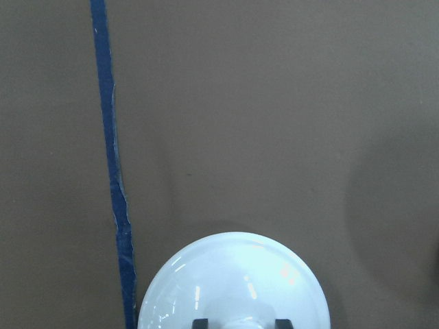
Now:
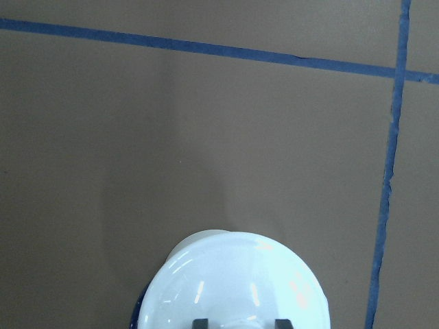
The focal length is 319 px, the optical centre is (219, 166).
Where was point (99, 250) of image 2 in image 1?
[350, 252]
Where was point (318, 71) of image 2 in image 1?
out of view
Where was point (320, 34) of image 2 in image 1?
out of view
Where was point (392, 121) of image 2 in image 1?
out of view
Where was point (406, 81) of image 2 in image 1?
out of view
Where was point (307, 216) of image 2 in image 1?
out of view
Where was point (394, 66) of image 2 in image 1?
out of view
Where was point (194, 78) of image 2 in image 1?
out of view
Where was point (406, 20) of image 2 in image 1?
out of view
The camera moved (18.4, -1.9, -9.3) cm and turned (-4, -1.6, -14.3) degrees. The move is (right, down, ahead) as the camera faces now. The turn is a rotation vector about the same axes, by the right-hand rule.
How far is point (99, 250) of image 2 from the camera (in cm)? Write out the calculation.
In image 1: (350, 252)
Lens distortion: small
Corrected for the turn = (350, 252) rotated by (4, 1.6, 14.3) degrees = (335, 260)
Disparity in x = 335 − 99 = 236 px
Pixels from centre = 335 − 219 = 116 px
Depth = (focal length × move right − pixels from centre × move ahead) ÷ disparity = (319 × 18.4 − 116 × (-9.3)) ÷ 236 = (5869.6 − (-1078.8)) ÷ 236 = 6948.4 ÷ 236 = 29.4 cm
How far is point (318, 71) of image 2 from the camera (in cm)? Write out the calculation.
In image 1: out of view, so can't triangulate
Depth ≈ 30.0 cm
